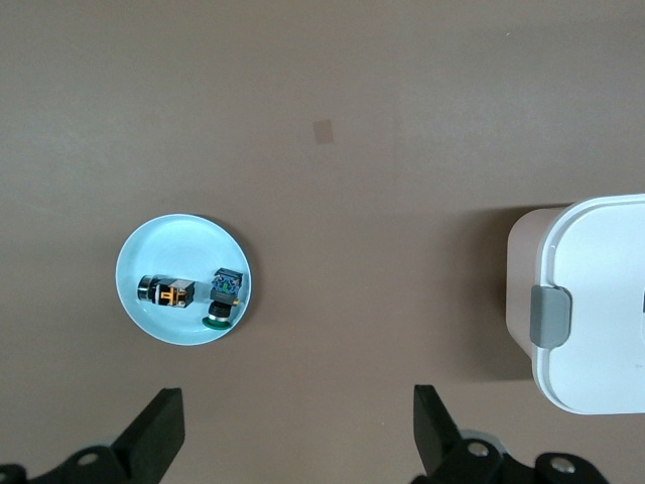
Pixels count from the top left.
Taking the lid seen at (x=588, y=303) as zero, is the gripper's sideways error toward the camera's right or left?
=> left
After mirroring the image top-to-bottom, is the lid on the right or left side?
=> right
